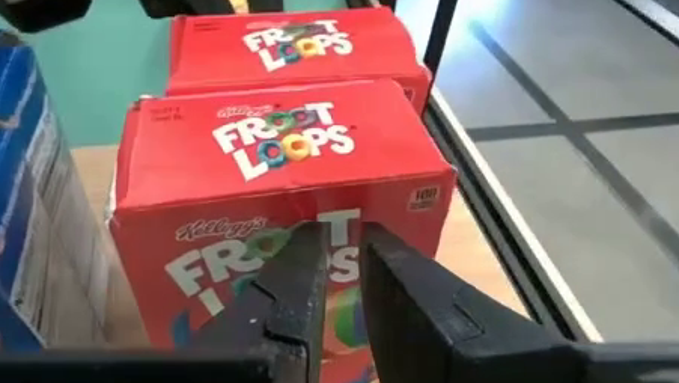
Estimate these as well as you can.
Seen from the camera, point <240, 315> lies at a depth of 66 millimeters.
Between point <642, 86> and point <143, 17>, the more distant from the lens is point <642, 86>.
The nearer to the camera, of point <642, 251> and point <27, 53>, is point <27, 53>.
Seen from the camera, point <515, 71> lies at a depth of 2081 millimeters.
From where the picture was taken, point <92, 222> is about 194 millimeters away.
